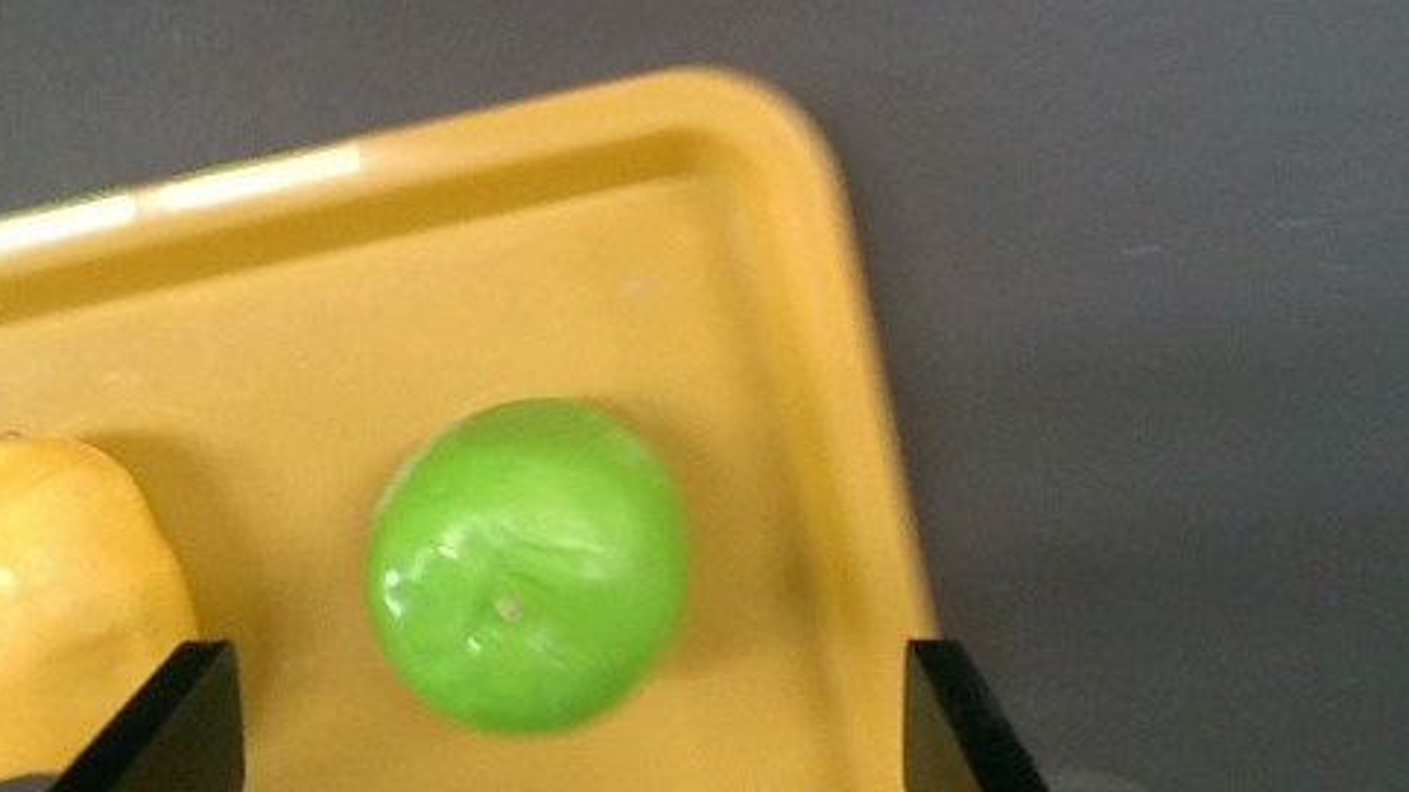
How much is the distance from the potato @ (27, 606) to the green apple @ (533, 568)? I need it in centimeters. About 10.8 centimeters, straight-line.
